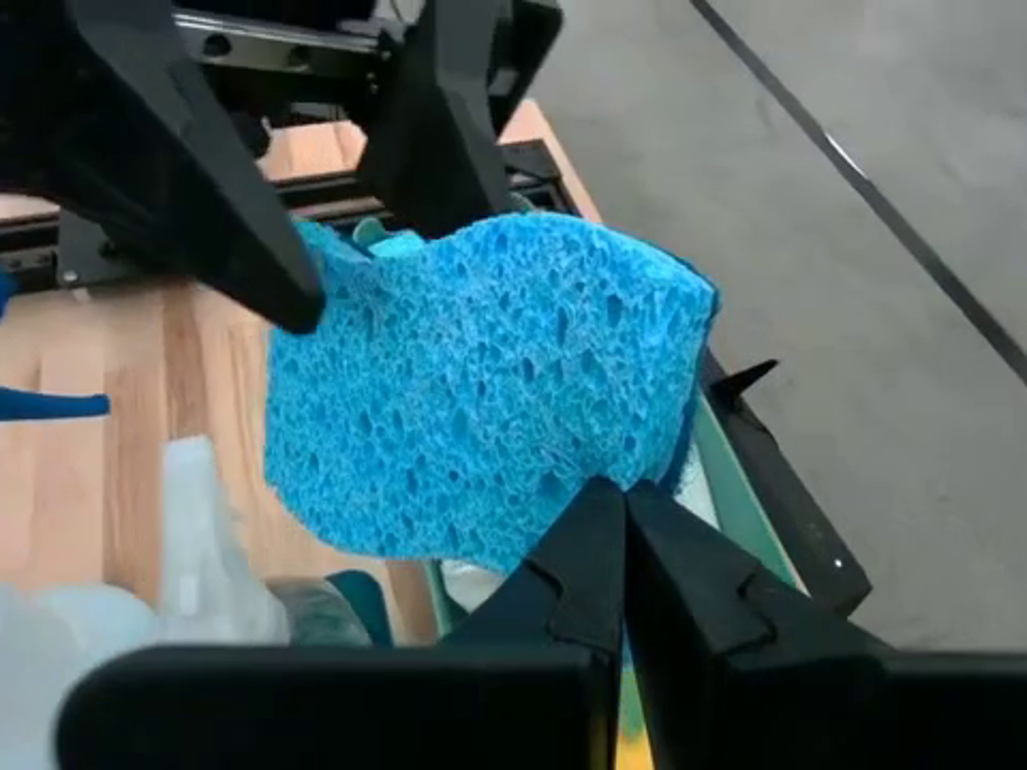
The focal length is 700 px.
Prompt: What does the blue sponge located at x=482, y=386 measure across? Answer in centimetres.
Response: 6.1 cm

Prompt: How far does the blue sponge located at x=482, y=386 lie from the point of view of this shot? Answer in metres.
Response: 0.122 m

